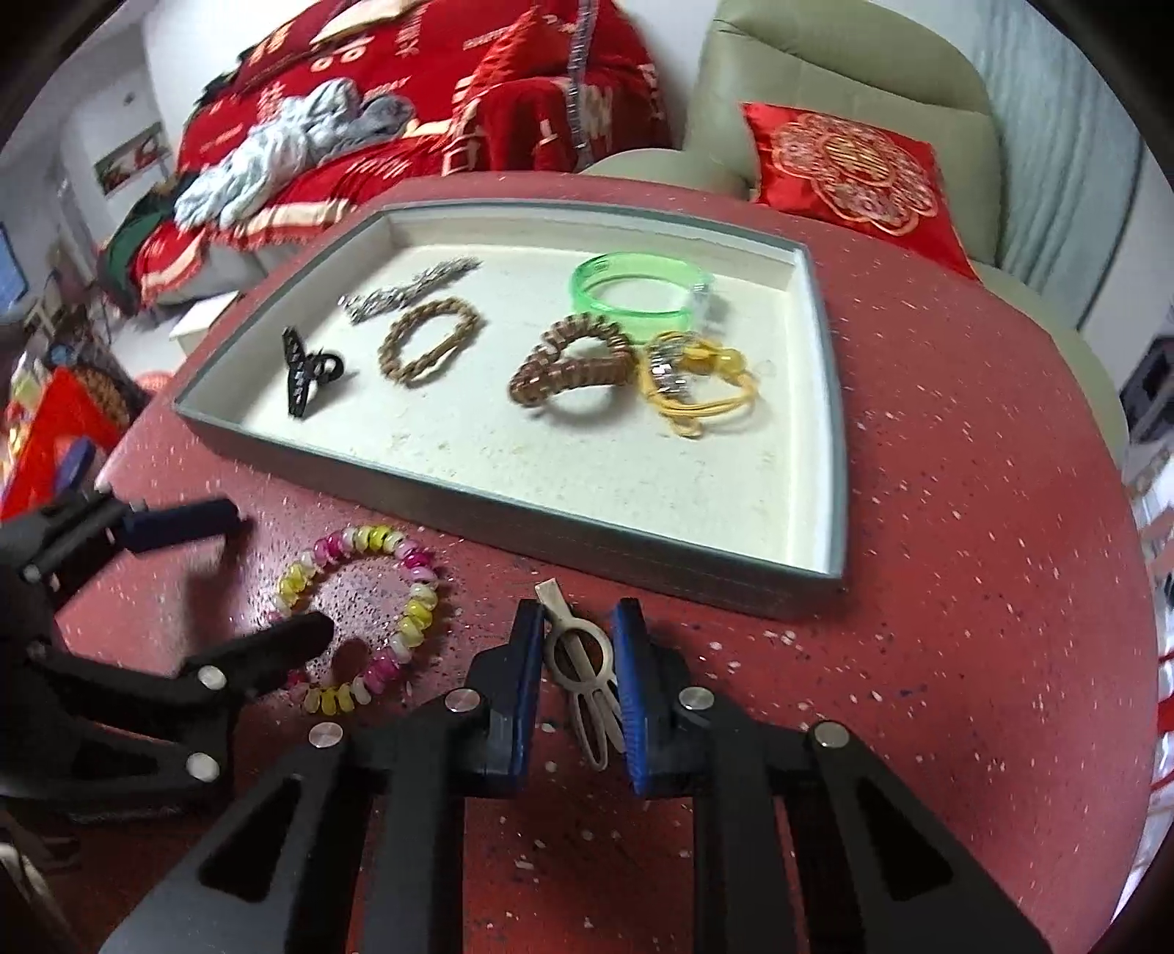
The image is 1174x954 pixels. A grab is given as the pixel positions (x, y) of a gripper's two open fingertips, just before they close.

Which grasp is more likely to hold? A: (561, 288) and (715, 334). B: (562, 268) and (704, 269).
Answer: A

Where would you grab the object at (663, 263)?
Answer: [[550, 321], [723, 335]]

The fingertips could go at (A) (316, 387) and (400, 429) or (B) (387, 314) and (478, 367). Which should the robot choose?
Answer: B

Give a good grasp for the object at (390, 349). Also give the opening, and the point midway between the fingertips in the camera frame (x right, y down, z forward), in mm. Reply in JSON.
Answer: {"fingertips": [[382, 327], [473, 355]], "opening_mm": 67, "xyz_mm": [-76, -81, 208]}

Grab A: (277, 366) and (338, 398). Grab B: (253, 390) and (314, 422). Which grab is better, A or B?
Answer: A

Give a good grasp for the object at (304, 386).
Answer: [[274, 378], [356, 379]]

